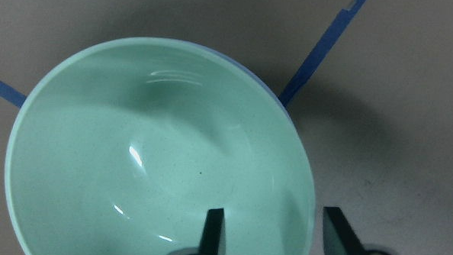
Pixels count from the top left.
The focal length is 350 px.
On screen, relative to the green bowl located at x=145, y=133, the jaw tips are lower.
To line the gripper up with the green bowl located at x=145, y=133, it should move 81 millimeters to the left and 27 millimeters up.
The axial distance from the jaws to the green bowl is 80 millimeters.
